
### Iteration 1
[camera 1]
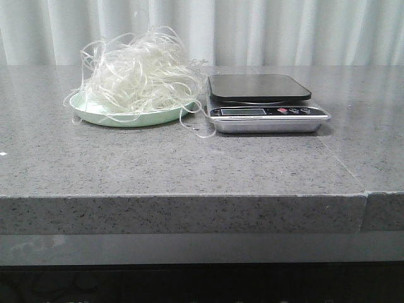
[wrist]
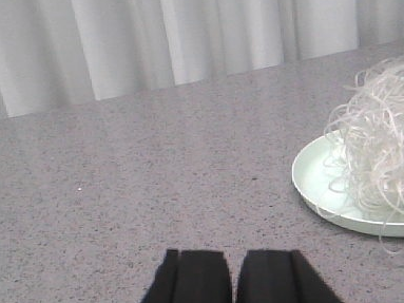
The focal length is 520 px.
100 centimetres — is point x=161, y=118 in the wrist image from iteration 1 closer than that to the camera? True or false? true
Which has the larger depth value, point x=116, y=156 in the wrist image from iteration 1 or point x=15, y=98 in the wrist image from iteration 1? point x=15, y=98 in the wrist image from iteration 1

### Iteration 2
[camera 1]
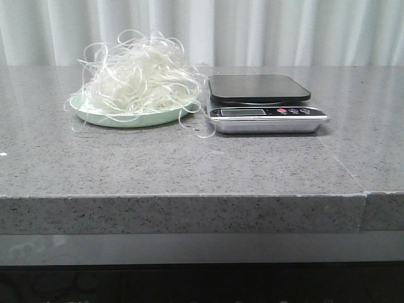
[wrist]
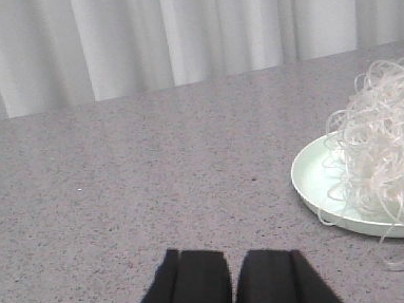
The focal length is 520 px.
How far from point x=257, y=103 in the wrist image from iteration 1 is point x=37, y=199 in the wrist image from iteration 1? about 31.4 centimetres
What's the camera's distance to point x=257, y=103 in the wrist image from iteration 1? about 71.3 centimetres
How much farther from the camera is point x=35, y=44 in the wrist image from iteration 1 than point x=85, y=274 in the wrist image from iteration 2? 37.0 centimetres
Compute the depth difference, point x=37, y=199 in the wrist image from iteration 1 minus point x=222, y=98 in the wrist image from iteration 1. about -17.5 centimetres
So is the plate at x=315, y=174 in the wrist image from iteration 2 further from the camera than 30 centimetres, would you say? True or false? true
